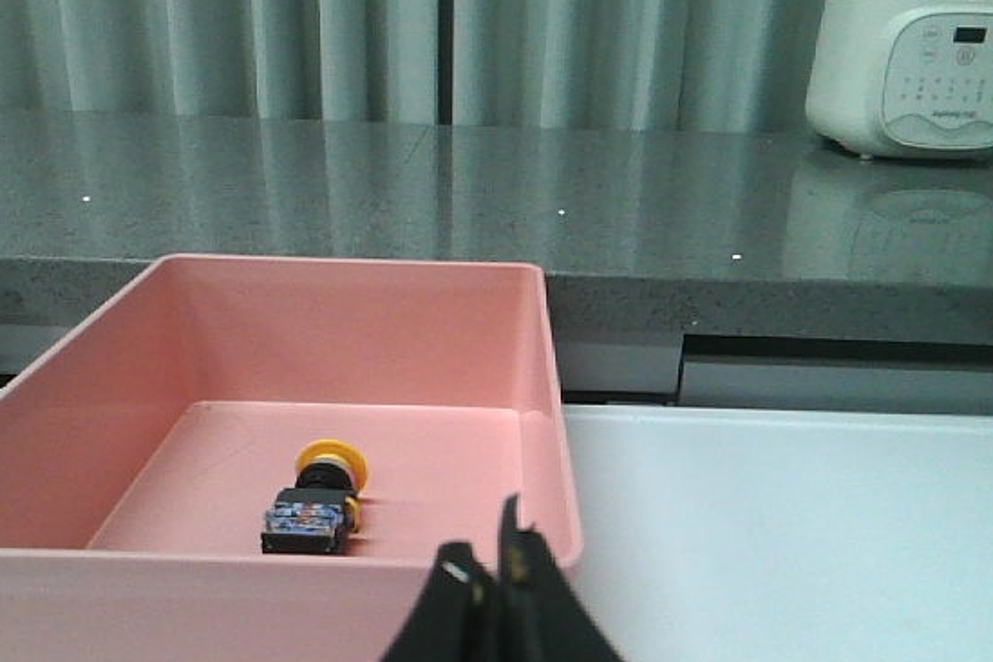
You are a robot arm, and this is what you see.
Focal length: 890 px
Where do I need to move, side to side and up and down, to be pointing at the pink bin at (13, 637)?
left 156 mm / down 116 mm

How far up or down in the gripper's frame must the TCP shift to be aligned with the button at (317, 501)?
down 144 mm

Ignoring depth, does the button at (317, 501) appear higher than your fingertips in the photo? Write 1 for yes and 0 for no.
1

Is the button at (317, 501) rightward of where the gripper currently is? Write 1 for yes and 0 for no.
0

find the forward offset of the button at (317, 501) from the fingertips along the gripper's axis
around 282 mm

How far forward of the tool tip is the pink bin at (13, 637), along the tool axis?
around 144 mm

